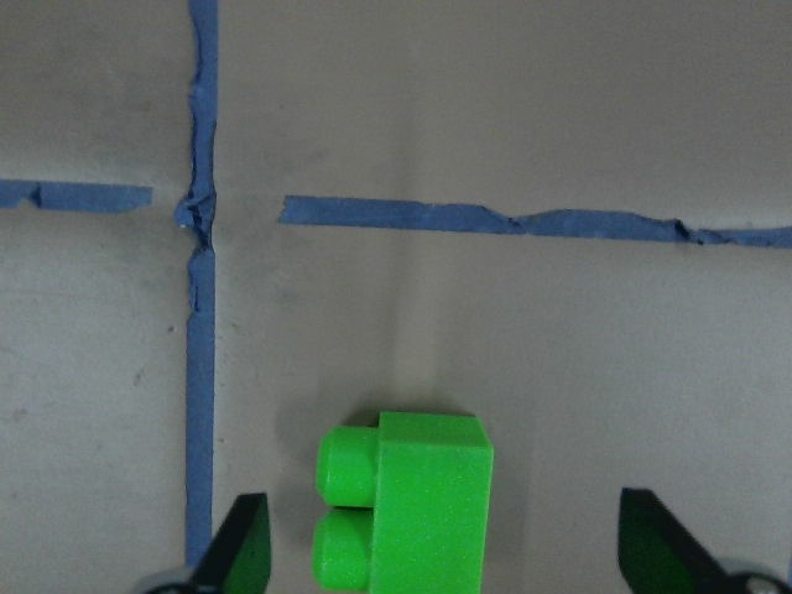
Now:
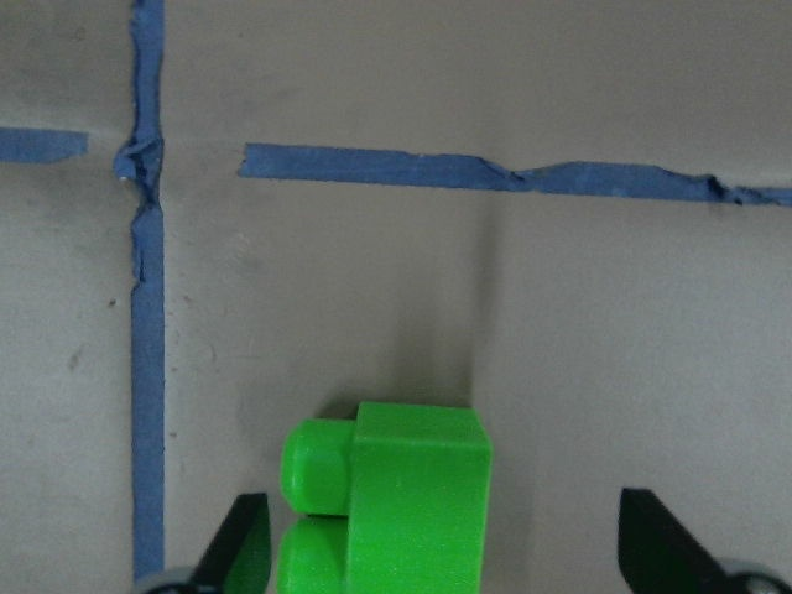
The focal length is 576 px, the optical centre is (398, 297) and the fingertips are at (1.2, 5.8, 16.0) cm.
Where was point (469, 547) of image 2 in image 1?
[474, 534]
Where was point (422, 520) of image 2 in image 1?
[435, 511]
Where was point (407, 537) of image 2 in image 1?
[423, 526]
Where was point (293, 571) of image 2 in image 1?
[327, 554]
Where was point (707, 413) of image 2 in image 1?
[676, 420]
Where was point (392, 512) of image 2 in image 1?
[410, 504]
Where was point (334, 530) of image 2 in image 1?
[361, 520]
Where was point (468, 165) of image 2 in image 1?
[472, 212]
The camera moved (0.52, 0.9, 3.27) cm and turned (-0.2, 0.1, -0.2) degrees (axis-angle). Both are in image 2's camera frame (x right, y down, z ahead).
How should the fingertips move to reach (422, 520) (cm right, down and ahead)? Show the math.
Same point in image 1: (435, 511)
Lens distortion: small, but the shift is too small to rely on once the turn is undone
Estimated depth ≈ 15.5 cm
Right of the camera = (x - centre x) * depth / focal length = (422 - 398) * 15.5 / 576 = 0.6 cm
Down from the camera = (y - centre y) * depth / focal length = (520 - 297) * 15.5 / 576 = 6.0 cm
Offset = (right, down, depth) - fingertips = (0.6, 6.0, 15.5) - (1.2, 5.8, 16.0) = (-0.6, 0.2, -0.5) cm
Would closing now pinch that exact spot? yes
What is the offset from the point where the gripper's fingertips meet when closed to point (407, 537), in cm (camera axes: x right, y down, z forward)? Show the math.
Same point in image 1: (423, 526)
Lens distortion: small
Without the rotation = (423, 526) rotated by (0.2, -0.1, 0.2) degrees = (421, 524)
Parallax in x = 421 - 407 = 14 px
Pixels from centre = 421 - 398 = 23 px
Depth = (focal length * move right - pixels from centre * move ahead) / parallax = (576 * 0.52 - 23 * 3.27) / 14 = (299.52 - 75.21) / 14 = 224.31 / 14 = 16.0 cm
Right of the camera = (x - centre x) * depth / focal length = (407 - 398) * 16.0 / 576 = 0.2 cm
Down from the camera = (y - centre y) * depth / focal length = (537 - 297) * 16.0 / 576 = 6.7 cm
Offset = (right, down, depth) - fingertips = (0.2, 6.7, 16.0) - (1.2, 5.8, 16.0) = (-1.0, 0.9, 0.0) cm
Would closing now pinch that exact spot? yes
